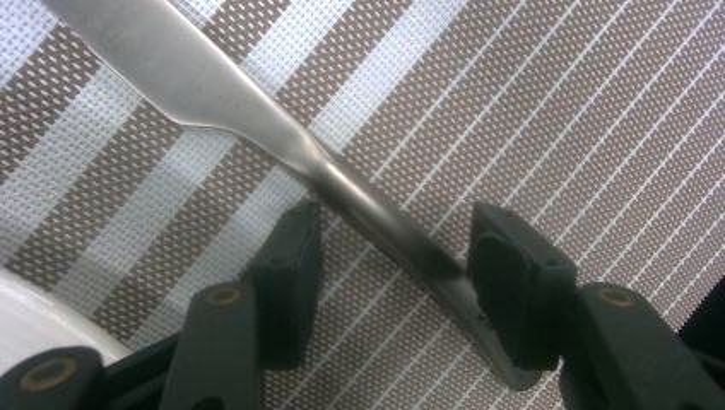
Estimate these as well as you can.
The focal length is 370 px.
How far away does the surface at (428, 217) sit from the point where this was shot in millimetres?
About 116 mm.
How far away does the surface at (513, 344) sit from the point where this was shot in millimetres?
About 74 mm.
How far away does the surface at (571, 188) sit from the point where this was shot in millimetres?
About 126 mm.
How far away does the surface at (650, 175) sit from the point where this was shot in millimetres?
About 132 mm.
How far away does the surface at (501, 130) sit from the point where this was shot in millimetres?
About 116 mm.
